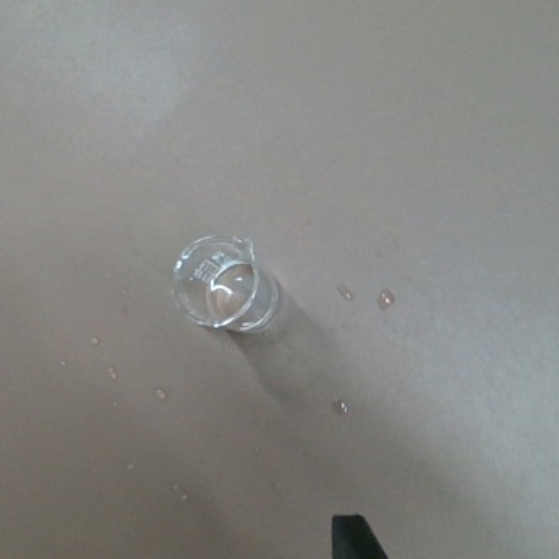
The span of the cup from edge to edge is 7.0 centimeters.
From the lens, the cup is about 39.8 centimeters away.
